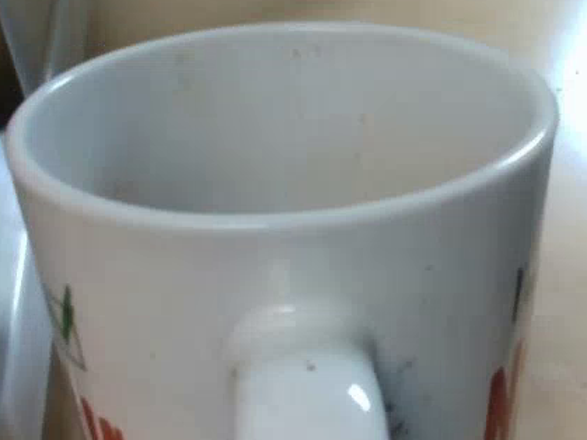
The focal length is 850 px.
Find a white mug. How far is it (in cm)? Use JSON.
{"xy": [289, 297], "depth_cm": 11.3}
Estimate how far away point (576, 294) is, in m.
0.314
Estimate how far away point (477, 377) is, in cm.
14.0
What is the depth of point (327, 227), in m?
0.109
